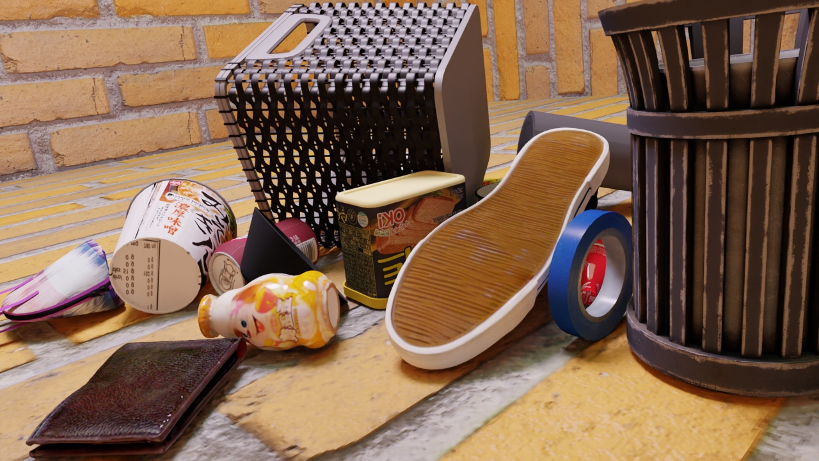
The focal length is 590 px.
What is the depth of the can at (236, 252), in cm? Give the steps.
Edges: (207, 264), (315, 236)
Actual span ~ 11.9 cm
Span in the image = sqrt((315 - 207)**2 + (264 - 236)**2) = 112 px
Distance from the camera = focal length * actual span / span in the image = 590 * 11.9 / 112 = 62.7 cm
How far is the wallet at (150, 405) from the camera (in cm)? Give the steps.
Edges: (31, 456), (246, 342)
Actual span ~ 17.0 cm
Span in the image = sqrt((246 - 31)**2 + (456 - 342)**2) = 243 px
Distance from the camera = focal length * actual span / span in the image = 590 * 17.0 / 243 = 41.3 cm
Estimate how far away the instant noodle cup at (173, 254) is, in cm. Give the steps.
Edges: (206, 186), (126, 304)
Actual span ~ 15.3 cm
Span in the image = sqrt((206 - 126)**2 + (304 - 186)**2) = 143 px
Distance from the camera = focal length * actual span / span in the image = 590 * 15.3 / 143 = 63.1 cm
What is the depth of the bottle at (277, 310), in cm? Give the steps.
Edges: (197, 317), (340, 307)
Actual span ~ 11.6 cm
Span in the image = sqrt((340 - 197)**2 + (317 - 307)**2) = 143 px
Distance from the camera = focal length * actual span / span in the image = 590 * 11.6 / 143 = 47.9 cm
